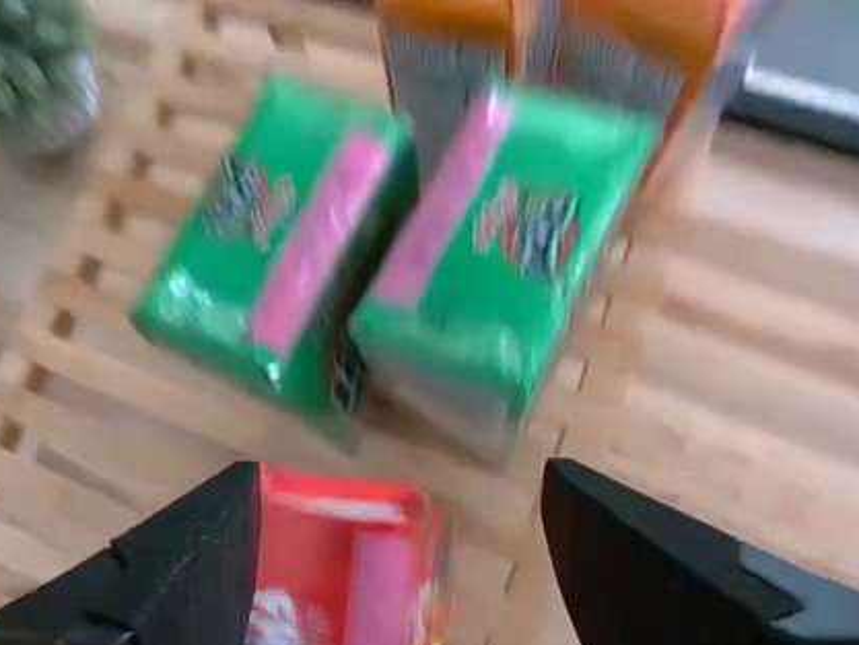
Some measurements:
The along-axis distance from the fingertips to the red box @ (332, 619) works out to 8 mm.
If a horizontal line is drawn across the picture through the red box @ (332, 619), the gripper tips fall above it.
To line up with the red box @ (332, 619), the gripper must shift left.
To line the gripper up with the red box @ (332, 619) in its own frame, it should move 13 mm left and 34 mm down.
